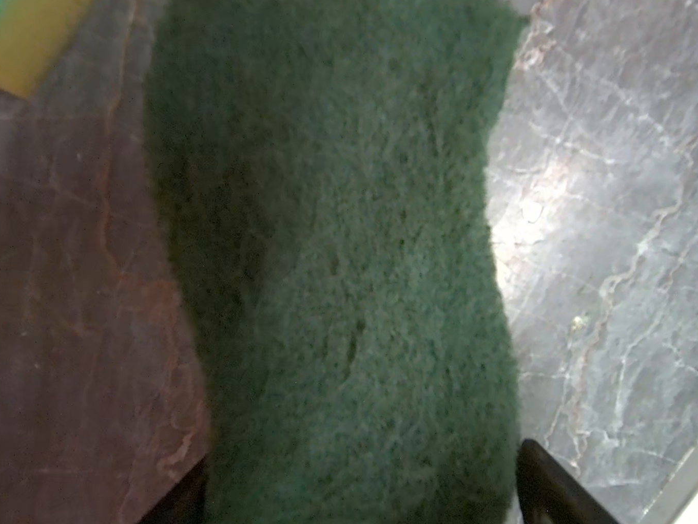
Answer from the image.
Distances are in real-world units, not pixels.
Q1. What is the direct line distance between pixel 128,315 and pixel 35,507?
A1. 0.062 meters

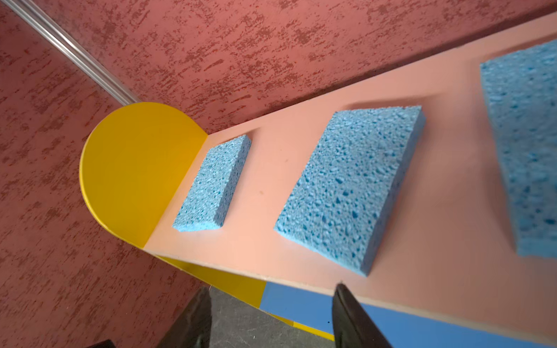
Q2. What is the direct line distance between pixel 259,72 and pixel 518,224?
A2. 0.421 meters

